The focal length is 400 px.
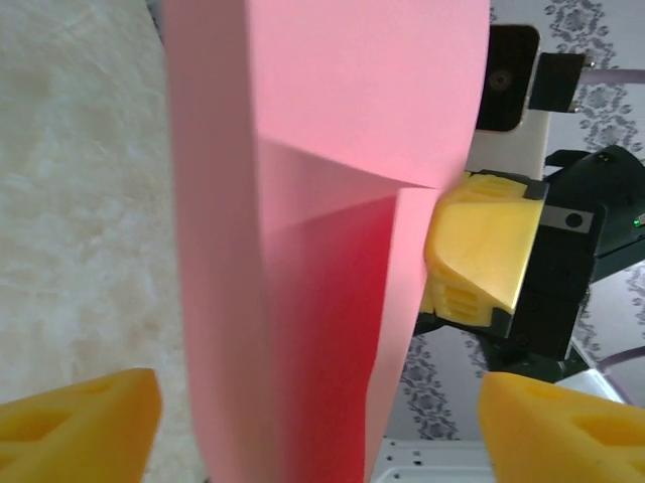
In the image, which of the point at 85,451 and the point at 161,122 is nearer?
the point at 85,451

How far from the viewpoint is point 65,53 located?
429mm

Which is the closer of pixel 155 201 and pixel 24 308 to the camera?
pixel 24 308

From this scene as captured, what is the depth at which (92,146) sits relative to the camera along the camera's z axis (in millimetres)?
422

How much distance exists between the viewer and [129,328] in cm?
39.2

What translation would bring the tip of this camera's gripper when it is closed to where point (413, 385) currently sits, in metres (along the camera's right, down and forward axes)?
(0.182, 0.230, 0.646)

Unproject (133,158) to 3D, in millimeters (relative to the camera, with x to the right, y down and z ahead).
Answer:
(-223, -106, 483)

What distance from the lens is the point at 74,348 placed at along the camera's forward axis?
0.329m

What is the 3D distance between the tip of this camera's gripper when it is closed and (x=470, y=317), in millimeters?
68

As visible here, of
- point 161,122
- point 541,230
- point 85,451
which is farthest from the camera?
point 161,122

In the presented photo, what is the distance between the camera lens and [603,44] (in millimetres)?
598

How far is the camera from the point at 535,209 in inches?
3.94

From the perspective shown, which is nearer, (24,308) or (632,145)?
(24,308)

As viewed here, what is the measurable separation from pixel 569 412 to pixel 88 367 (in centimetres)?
36.5

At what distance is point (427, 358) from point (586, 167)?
0.581m

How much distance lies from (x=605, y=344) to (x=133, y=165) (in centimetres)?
76.4

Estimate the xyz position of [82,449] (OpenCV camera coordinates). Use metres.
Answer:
(-0.039, 0.034, 0.065)

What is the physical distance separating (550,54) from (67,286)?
0.376m

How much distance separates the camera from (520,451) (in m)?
0.075

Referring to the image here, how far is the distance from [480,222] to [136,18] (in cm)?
68.0

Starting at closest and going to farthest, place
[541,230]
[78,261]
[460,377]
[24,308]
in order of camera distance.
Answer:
1. [541,230]
2. [24,308]
3. [78,261]
4. [460,377]

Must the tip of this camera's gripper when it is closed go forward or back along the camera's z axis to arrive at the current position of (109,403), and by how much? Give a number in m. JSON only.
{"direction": "back", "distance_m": 0.021}

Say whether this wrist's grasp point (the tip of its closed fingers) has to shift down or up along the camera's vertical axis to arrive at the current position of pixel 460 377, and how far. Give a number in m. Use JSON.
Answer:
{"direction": "down", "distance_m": 0.206}

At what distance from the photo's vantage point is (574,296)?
0.143m

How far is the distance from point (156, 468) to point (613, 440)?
15.76 inches

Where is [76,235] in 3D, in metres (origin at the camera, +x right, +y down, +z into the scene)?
(-0.224, -0.008, 0.367)

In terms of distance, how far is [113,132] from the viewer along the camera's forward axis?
0.464 meters
